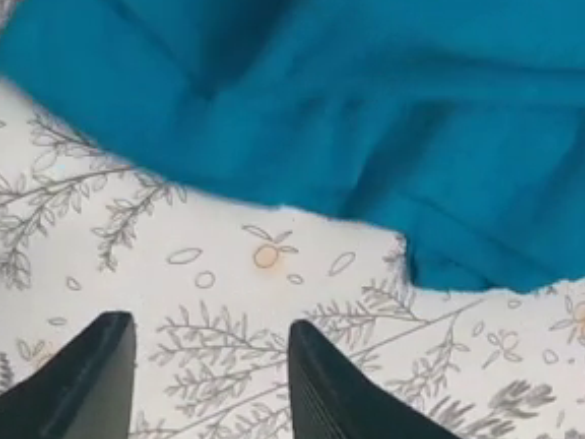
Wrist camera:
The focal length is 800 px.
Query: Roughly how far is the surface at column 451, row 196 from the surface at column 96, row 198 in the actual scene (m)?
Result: It comes to 0.13 metres.
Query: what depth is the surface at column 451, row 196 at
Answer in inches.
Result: Around 11 inches.
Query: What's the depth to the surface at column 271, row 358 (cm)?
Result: I'd say 28 centimetres.
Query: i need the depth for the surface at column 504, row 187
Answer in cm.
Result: The surface at column 504, row 187 sits about 30 centimetres away.
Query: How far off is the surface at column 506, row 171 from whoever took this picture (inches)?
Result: Around 12 inches.
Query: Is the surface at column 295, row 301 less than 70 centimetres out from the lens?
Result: yes
